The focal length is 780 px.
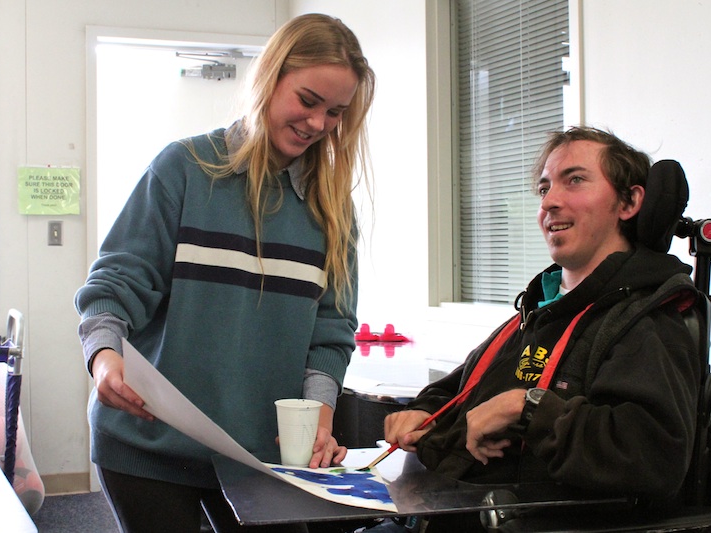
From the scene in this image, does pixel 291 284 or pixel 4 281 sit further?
pixel 4 281

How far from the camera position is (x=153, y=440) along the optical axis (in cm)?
121

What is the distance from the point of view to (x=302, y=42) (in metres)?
1.33

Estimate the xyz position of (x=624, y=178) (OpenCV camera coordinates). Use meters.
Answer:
(0.51, -0.17, 1.48)

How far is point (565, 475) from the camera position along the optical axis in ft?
3.52

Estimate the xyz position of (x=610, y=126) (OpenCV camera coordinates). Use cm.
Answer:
(67, -37, 204)

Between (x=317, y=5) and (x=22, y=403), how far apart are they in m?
2.55

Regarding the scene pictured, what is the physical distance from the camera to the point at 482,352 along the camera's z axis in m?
1.60

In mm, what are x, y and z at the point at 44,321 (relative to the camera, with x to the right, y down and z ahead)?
(-1605, 284, 4002)

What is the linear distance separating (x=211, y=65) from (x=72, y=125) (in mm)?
839

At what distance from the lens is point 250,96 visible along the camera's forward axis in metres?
1.37

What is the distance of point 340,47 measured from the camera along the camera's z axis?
4.40 ft

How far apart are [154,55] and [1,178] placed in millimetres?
1053

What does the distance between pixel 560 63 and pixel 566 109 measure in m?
0.20

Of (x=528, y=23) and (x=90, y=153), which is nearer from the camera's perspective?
(x=528, y=23)

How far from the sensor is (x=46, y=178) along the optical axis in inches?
157

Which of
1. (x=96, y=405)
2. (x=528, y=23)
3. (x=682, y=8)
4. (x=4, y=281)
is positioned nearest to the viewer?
(x=96, y=405)

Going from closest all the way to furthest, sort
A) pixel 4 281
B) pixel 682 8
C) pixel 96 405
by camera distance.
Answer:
1. pixel 96 405
2. pixel 682 8
3. pixel 4 281

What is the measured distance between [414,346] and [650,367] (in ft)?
6.17

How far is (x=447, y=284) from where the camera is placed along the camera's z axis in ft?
10.1

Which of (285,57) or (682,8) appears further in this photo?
(682,8)

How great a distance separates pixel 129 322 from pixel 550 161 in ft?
2.87

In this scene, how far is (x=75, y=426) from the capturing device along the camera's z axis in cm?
407
